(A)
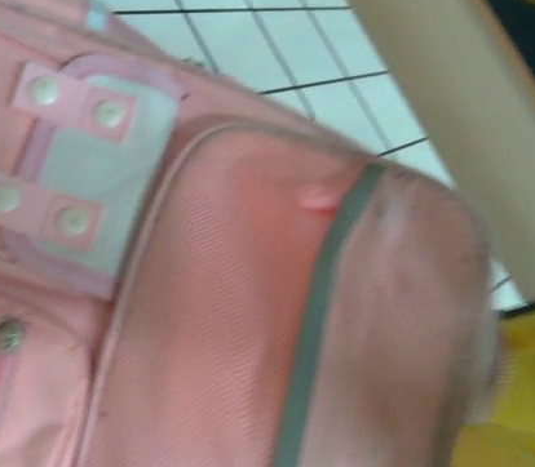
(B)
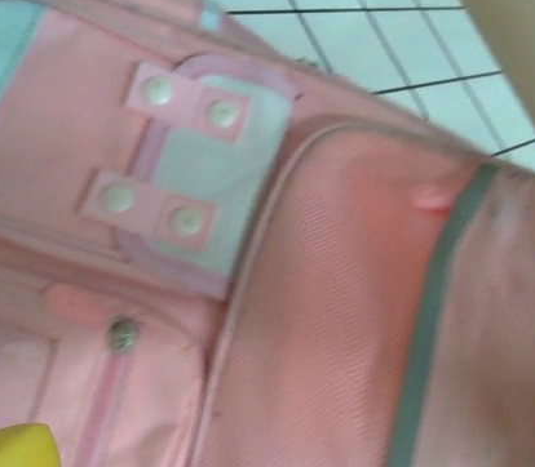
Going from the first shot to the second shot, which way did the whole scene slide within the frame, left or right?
Right
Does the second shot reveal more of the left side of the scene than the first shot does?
Yes
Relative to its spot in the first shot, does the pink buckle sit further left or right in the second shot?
Right
